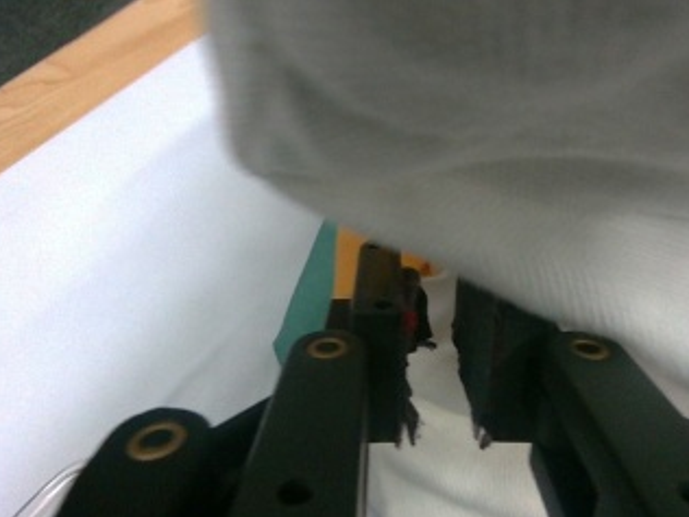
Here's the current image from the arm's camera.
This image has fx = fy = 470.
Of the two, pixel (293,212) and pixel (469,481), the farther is pixel (293,212).
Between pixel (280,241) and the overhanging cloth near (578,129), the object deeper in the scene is pixel (280,241).
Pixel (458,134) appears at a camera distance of 8 cm.
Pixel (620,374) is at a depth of 7 cm.
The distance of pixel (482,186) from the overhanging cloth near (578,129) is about 2 cm.
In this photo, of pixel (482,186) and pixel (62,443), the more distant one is pixel (62,443).
